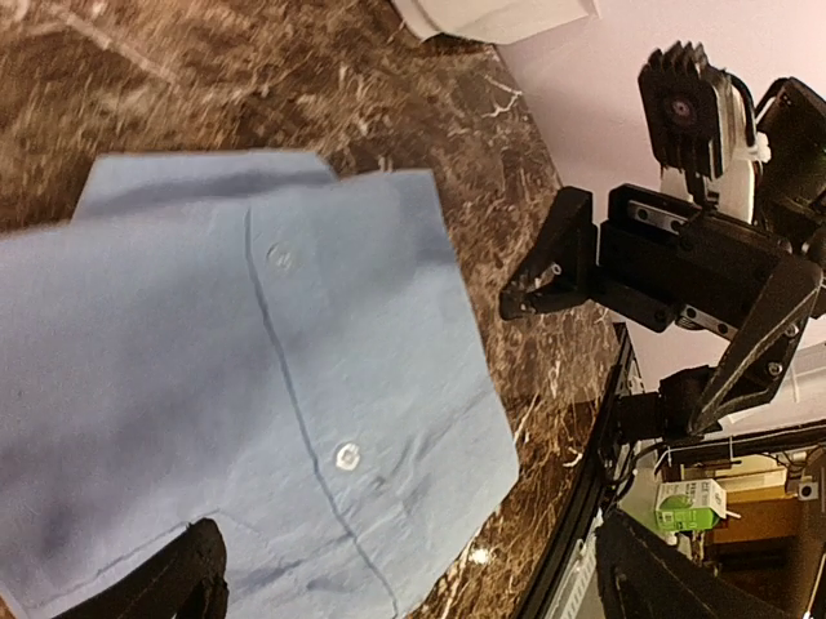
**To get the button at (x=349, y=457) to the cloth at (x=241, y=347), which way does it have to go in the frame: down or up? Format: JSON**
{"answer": "up"}

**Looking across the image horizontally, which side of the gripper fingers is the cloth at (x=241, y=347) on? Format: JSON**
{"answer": "left"}

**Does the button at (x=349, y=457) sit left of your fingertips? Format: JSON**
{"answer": true}

